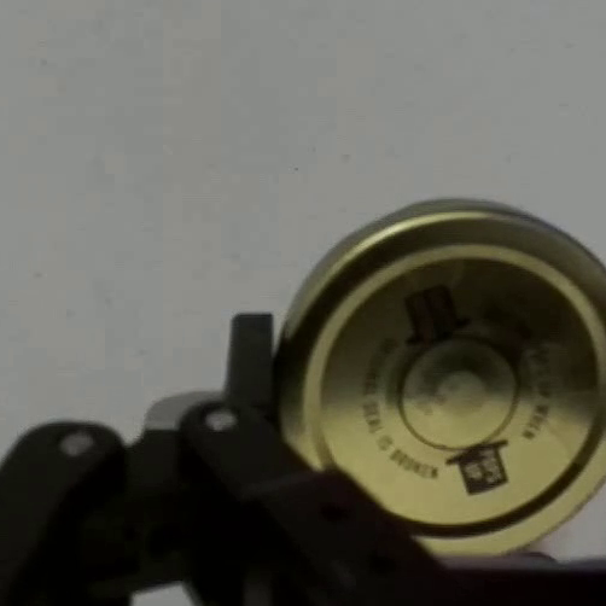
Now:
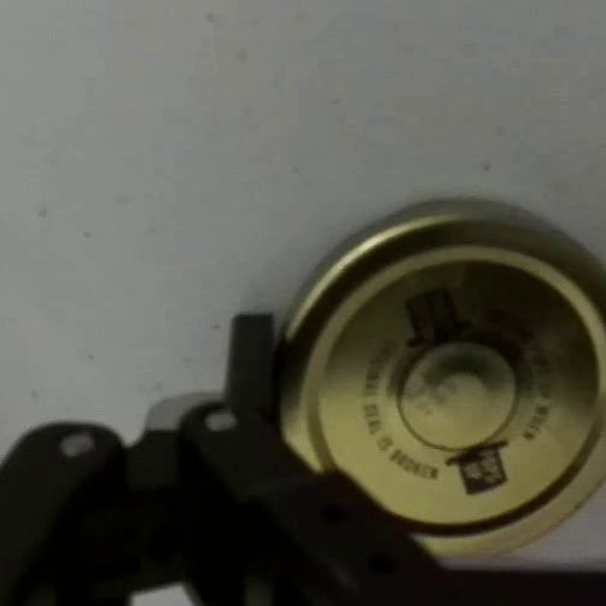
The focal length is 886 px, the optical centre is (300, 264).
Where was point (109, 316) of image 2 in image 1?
out of view
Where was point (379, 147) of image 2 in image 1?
[164, 160]
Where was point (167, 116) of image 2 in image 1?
[28, 136]
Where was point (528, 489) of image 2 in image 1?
moved
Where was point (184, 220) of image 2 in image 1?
[35, 207]
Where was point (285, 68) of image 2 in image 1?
[107, 108]
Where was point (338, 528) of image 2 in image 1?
on the gripper
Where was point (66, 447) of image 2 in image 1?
on the gripper
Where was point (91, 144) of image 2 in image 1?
out of view
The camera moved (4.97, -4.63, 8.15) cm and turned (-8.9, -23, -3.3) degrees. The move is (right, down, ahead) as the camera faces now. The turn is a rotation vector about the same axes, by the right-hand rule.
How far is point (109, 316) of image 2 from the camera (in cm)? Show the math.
In image 1: out of view, so can't triangulate
Depth ≈ 16.8 cm
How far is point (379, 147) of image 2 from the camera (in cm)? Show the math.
In image 1: (164, 160)
Lens distortion: small
With the camera's turn undone = (164, 160) rotated by (8.9, 23, 3.3) degrees = (538, 14)
Disparity in x = 538 − 379 = 159 px
Pixels from centre = 538 − 300 = 238 px
Depth = (focal length × move right − pixels from centre × move ahead) / disparity = (886 × 4.97 − 238 × 8.15) / 159 = (4403.42 − 1939.7) / 159 = 2463.72 / 159 = 15.5 cm
